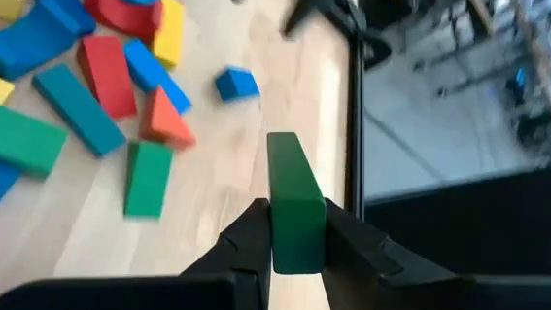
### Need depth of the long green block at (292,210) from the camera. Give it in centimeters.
It's roughly 8.8cm from the lens.

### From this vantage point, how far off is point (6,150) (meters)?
Roughly 0.178m from the viewpoint.

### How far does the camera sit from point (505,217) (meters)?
Maybe 1.196m.

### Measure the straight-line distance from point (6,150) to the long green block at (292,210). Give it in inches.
That's roughly 7.3in.

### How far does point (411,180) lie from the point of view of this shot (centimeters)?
It's 253.5cm away.

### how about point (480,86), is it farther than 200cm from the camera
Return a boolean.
True

